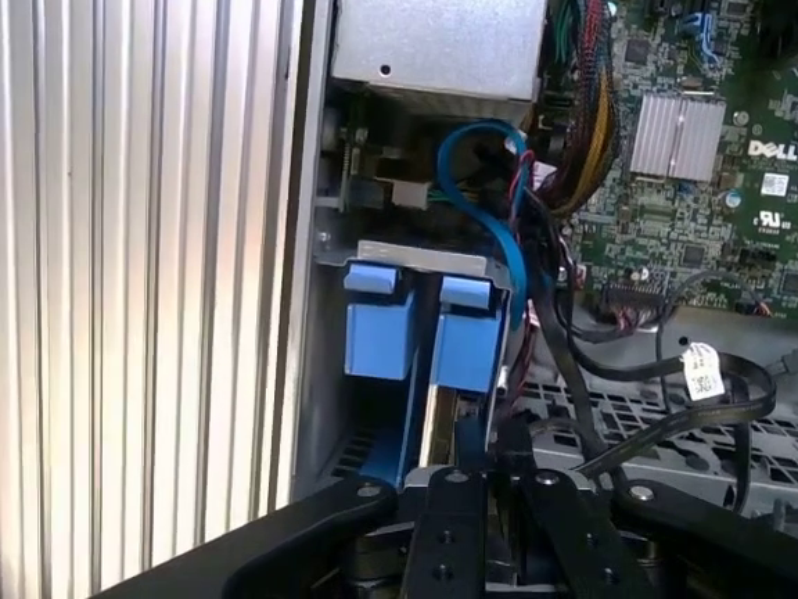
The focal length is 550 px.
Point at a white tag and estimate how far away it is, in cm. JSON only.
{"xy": [700, 359], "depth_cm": 21.3}
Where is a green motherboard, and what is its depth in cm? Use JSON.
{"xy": [777, 221], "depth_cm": 30.1}
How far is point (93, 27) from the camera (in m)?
0.339
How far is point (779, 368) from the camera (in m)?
0.316
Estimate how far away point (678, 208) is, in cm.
30.5
